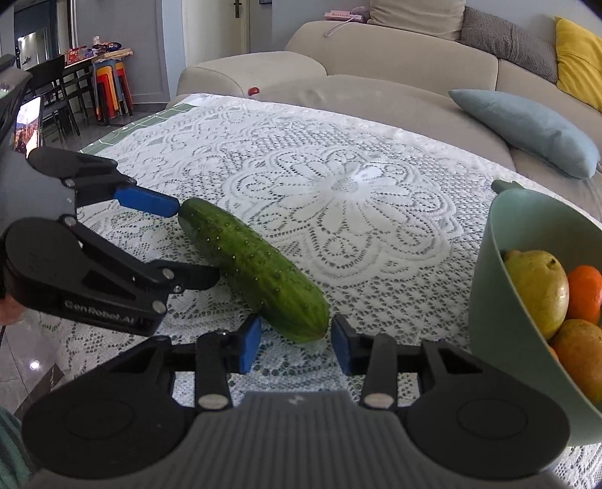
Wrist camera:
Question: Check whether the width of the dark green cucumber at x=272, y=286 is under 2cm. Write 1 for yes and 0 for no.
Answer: 0

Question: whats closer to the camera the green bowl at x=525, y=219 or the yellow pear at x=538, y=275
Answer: yellow pear

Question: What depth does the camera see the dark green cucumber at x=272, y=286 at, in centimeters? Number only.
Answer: 14.0

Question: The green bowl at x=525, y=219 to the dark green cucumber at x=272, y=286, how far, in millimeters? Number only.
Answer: 198

